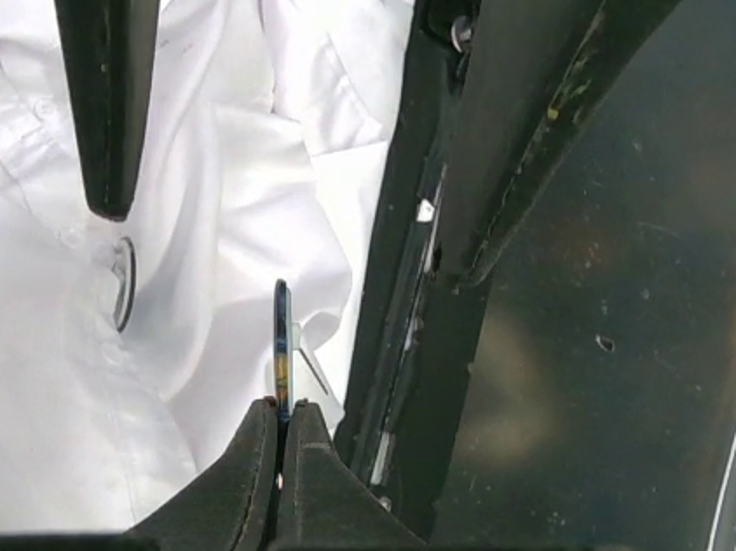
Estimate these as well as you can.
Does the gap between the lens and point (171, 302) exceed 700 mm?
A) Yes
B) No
B) No
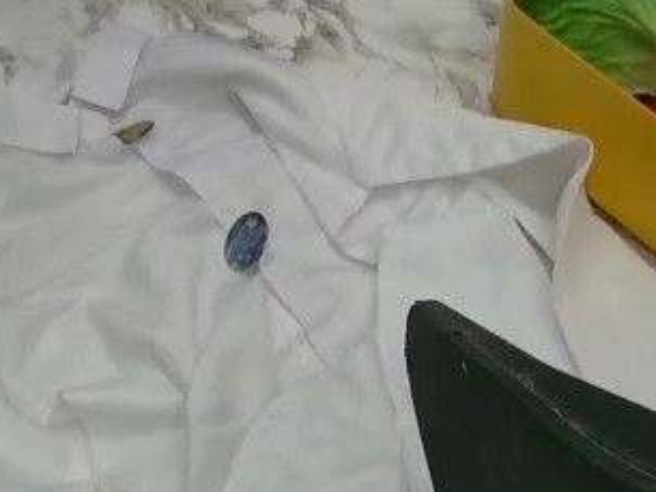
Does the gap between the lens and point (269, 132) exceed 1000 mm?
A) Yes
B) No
B) No
